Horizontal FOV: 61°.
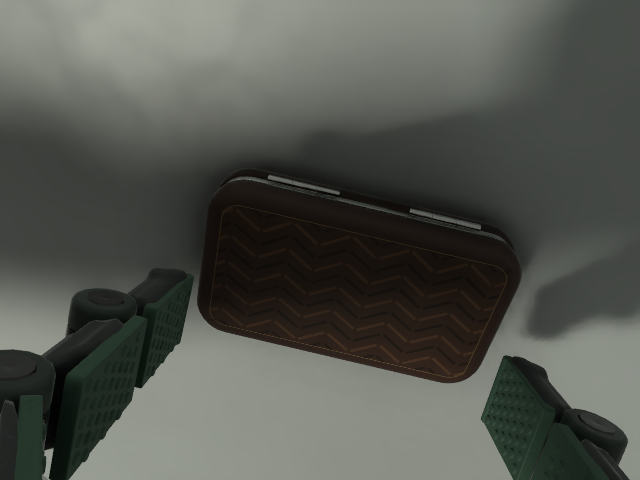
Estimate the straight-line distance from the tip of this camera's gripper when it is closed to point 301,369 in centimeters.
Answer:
7.3

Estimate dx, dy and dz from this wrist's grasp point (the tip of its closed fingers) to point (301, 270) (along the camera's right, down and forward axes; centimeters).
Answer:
(-1.2, -2.8, 1.7)

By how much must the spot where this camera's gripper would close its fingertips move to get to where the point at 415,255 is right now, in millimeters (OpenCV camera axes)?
(25, -33, 10)

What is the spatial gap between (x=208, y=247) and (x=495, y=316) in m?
0.100

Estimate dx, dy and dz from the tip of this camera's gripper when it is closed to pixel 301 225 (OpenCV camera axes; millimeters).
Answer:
(-12, -43, 9)

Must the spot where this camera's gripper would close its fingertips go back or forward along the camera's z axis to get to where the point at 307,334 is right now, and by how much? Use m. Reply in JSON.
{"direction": "forward", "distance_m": 0.030}

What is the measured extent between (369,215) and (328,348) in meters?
0.055

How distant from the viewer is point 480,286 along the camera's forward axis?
178mm

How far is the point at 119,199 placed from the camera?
20.3cm

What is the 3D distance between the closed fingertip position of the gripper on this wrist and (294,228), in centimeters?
4.6

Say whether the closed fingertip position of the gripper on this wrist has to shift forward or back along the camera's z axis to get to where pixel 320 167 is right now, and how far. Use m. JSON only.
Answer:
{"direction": "forward", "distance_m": 0.022}

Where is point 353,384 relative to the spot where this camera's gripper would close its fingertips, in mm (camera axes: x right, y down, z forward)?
(8, 25, 71)

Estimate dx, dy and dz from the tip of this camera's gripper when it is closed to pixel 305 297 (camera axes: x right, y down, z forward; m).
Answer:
(-0.011, -0.019, 0.022)

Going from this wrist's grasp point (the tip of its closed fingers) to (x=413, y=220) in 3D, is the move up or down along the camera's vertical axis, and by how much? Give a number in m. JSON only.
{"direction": "up", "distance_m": 0.045}

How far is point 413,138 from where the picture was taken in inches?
7.04

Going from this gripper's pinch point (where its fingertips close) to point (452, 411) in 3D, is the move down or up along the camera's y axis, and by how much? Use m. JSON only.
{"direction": "down", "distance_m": 0.037}

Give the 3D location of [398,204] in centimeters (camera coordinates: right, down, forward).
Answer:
(2.7, -1.2, 18.5)

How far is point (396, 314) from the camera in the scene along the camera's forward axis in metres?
0.188

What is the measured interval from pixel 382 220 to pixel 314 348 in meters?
0.057

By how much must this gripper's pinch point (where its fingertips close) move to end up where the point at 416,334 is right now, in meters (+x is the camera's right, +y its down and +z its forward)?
(0.028, -0.005, 0.025)
